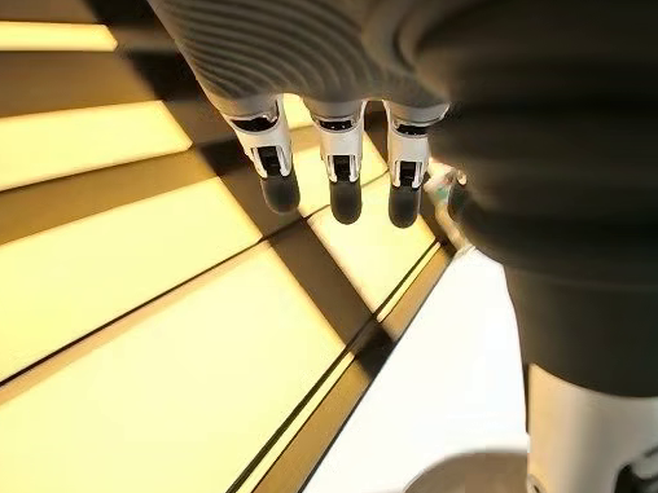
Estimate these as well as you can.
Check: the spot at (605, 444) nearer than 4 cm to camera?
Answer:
No
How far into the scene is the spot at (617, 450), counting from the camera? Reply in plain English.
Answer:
6.1 cm.
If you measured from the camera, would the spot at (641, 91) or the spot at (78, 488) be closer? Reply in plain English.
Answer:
Looks like the spot at (641, 91).
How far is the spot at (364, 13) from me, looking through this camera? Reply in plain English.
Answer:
Estimated at 6.5 cm.
